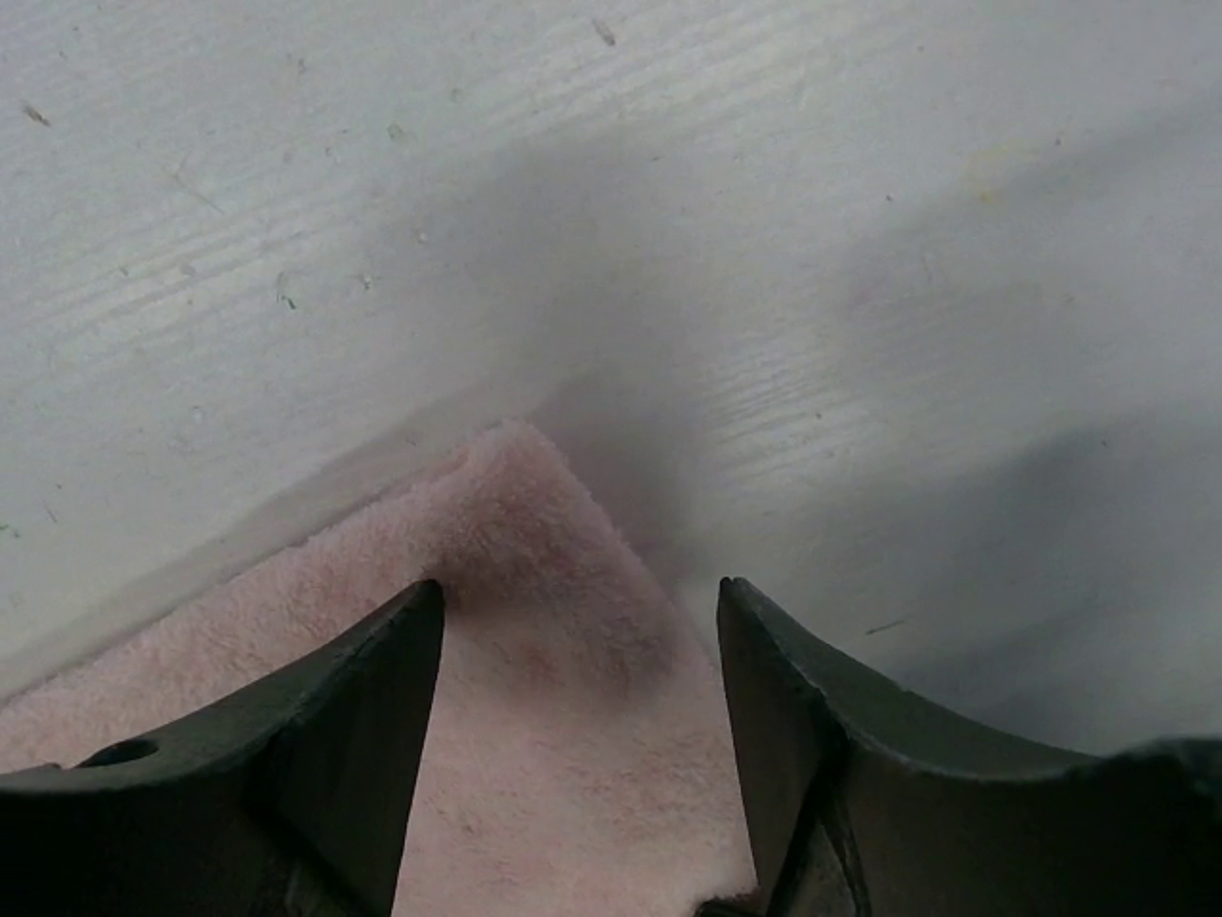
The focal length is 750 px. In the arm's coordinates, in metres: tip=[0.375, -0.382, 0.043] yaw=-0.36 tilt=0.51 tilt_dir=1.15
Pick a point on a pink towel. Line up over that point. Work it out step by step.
Pink towel: at (579, 784)
Going straight down, the gripper lands at: (582, 556)
Gap right in the image: about 0.000 m
Gap up in the image: about -0.067 m
Image right, in the arm's axes = (cos(yaw), sin(yaw)) = (cos(-0.36), sin(-0.36)) = (0.936, -0.352)
Image up, in the arm's axes = (-sin(yaw), cos(yaw)) = (0.352, 0.936)
Move = gap right * image right + gap up * image up = 0.000 * (0.936, -0.352) + (-0.067) * (0.352, 0.936) = (-0.024, -0.063) m
New position = tip + move = (0.375, -0.382) + (-0.024, -0.063) = (0.351, -0.445) m
Length of the move = sqrt((-0.024)^2 + (-0.063)^2) = 0.067 m
Already lined up (within 0.02 m)? 0.067 >= 0.02, so no
